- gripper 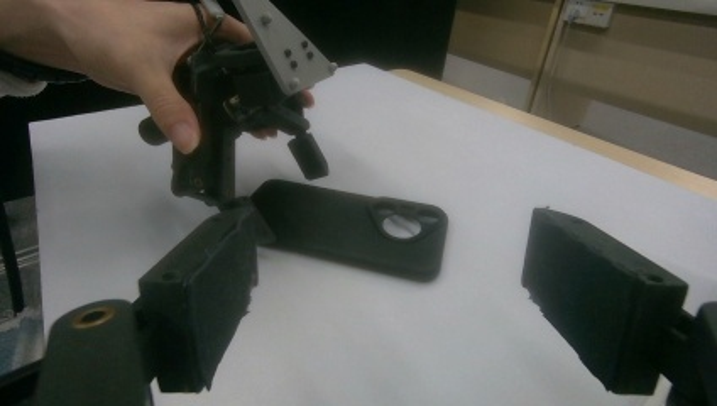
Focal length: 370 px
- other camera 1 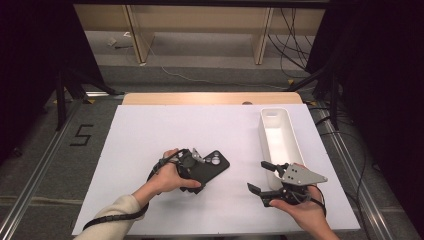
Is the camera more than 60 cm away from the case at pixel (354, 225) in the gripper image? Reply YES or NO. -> NO
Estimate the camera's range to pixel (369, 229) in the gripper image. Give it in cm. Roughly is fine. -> 28 cm
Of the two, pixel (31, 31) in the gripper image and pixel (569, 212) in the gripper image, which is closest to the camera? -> pixel (31, 31) in the gripper image
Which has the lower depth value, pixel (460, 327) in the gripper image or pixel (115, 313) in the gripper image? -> pixel (115, 313) in the gripper image
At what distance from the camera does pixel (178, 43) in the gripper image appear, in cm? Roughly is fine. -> 24 cm
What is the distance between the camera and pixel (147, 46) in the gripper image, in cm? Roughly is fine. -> 23 cm
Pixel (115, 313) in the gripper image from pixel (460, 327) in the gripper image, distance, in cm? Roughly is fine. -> 20 cm
